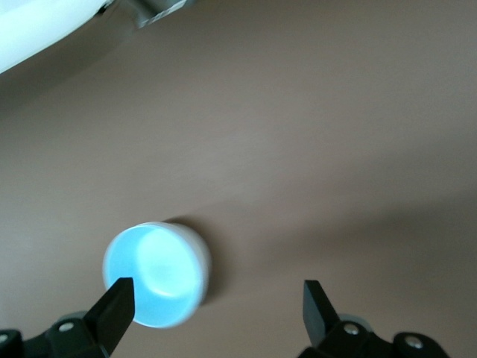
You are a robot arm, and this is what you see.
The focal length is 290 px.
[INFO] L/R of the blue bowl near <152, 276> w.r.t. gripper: left
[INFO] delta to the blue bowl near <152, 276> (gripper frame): 0.101 m to the left, 0.088 m down and 0.199 m forward
